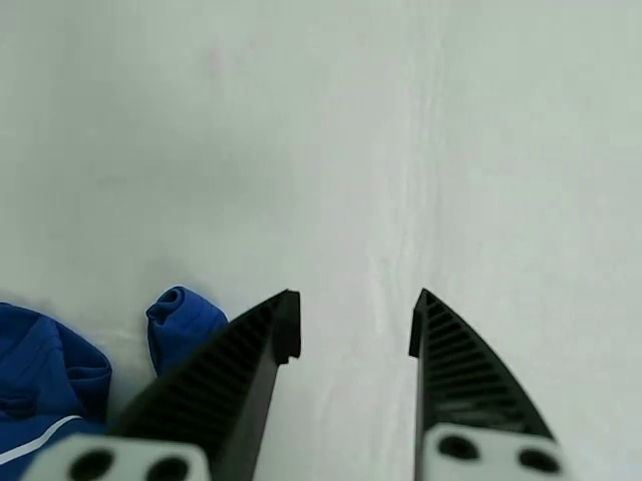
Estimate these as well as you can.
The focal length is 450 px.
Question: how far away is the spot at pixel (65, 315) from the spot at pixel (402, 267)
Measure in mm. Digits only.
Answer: 189

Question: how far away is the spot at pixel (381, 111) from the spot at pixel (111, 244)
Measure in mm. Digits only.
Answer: 161

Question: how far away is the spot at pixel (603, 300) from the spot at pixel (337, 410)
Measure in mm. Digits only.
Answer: 137

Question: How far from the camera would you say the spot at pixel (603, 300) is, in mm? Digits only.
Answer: 210

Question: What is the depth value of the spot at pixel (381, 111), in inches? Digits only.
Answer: 8.8

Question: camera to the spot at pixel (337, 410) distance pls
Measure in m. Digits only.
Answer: 0.232

